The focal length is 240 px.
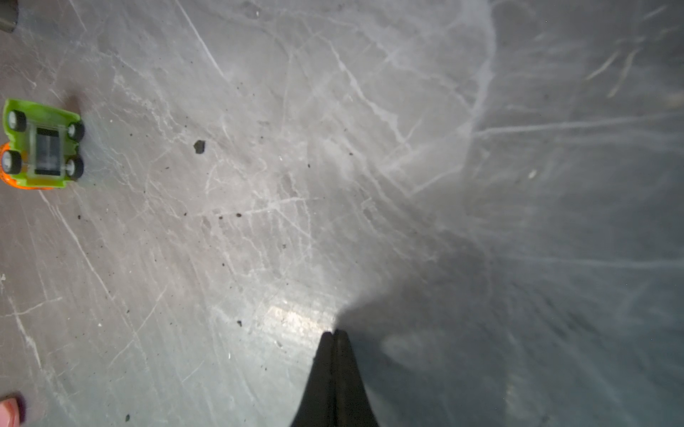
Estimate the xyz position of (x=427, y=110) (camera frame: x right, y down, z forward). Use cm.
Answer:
(3.4, -3.2, 8.6)

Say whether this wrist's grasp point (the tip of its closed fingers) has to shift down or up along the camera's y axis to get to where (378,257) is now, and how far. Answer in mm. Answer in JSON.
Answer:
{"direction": "up", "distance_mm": 32}

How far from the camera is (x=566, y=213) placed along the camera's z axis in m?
0.073

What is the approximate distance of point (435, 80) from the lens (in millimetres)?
85

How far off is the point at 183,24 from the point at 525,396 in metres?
0.211

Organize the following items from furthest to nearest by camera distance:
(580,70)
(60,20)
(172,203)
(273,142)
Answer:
(60,20) > (172,203) > (273,142) > (580,70)

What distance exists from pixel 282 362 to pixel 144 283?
9.6cm

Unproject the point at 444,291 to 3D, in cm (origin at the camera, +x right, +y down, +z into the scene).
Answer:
(3.9, 2.8, 8.5)

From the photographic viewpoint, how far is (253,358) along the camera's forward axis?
11.3 cm

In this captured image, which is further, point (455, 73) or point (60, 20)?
point (60, 20)

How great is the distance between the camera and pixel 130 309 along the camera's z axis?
0.144 metres

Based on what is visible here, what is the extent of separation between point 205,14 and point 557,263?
179 mm

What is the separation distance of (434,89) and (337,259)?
7.0cm

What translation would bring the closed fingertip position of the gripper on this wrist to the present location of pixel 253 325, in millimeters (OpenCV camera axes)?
(-37, 2, 19)

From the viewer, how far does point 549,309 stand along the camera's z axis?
2.93 inches

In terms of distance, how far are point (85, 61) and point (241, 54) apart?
0.430 feet

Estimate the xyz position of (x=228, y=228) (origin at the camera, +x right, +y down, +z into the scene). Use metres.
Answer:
(-0.052, 0.010, 0.118)

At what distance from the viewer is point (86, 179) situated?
0.160 meters

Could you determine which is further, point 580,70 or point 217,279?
point 217,279

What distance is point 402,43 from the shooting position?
0.089 meters

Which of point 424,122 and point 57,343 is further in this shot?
point 57,343

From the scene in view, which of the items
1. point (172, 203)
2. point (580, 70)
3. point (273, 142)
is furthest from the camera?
point (172, 203)

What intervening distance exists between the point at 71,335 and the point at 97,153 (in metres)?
0.121

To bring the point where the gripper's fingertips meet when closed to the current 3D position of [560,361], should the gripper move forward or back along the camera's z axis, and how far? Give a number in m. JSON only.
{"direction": "back", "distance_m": 0.021}

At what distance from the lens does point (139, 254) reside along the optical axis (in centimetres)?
14.1

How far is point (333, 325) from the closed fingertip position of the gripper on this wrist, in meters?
0.007

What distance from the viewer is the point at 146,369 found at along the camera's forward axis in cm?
14.0
